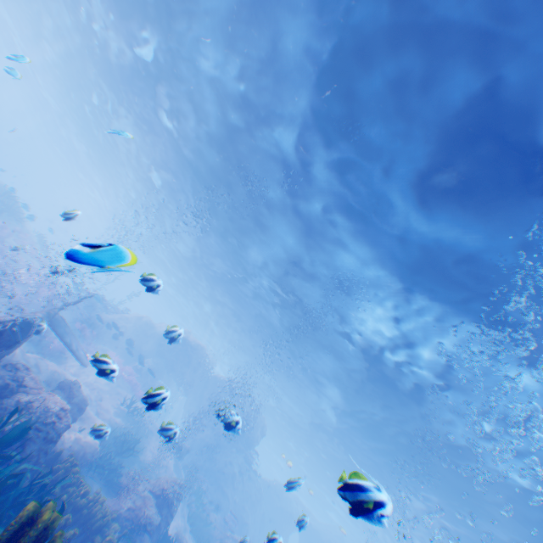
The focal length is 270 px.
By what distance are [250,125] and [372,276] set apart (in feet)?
29.3

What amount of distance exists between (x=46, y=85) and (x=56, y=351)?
123 ft

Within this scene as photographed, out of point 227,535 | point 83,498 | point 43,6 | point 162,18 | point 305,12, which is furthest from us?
point 43,6

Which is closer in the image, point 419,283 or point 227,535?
point 419,283

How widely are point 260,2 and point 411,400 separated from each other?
61.5ft

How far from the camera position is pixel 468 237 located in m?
8.48

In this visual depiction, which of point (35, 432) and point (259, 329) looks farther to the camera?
point (259, 329)

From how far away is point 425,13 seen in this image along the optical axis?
6.61 m

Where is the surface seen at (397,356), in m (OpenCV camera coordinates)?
(6.31, 4.27, 13.59)

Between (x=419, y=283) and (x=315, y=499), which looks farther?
(x=315, y=499)

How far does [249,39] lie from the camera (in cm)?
1042

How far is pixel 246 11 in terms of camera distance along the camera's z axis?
391 inches

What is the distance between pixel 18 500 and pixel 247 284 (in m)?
17.1

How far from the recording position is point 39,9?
77.9ft

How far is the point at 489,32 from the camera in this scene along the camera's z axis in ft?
19.8

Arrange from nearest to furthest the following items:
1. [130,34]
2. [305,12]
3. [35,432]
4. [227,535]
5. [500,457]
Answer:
[35,432], [305,12], [500,457], [130,34], [227,535]

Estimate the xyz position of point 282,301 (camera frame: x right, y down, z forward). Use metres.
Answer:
(0.81, 2.13, 19.16)

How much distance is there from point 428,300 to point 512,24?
8.12 meters

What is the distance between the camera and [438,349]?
37.8 ft

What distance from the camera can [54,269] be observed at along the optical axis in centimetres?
752

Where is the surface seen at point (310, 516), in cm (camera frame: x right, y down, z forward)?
(463, 2939, 3259)

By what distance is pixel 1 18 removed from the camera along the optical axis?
111ft

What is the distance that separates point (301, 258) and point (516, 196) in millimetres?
9349
